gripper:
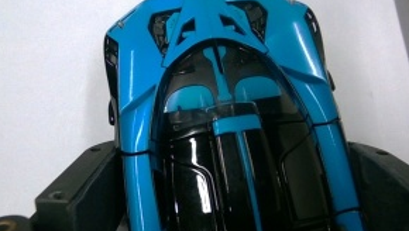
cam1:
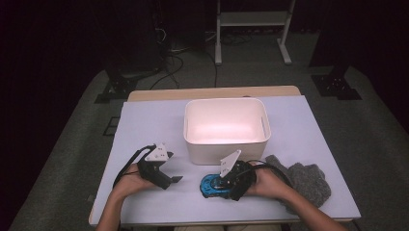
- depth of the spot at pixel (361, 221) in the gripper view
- ~2.7 inches
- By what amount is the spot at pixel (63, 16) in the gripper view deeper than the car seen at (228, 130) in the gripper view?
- ~2.3 inches
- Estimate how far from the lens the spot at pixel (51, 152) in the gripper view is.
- ~4.2 inches
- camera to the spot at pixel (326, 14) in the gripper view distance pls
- ~5.0 inches
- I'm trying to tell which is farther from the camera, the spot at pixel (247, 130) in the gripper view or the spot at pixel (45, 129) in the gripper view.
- The spot at pixel (45, 129) in the gripper view
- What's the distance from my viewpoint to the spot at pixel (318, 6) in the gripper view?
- ~5.1 inches
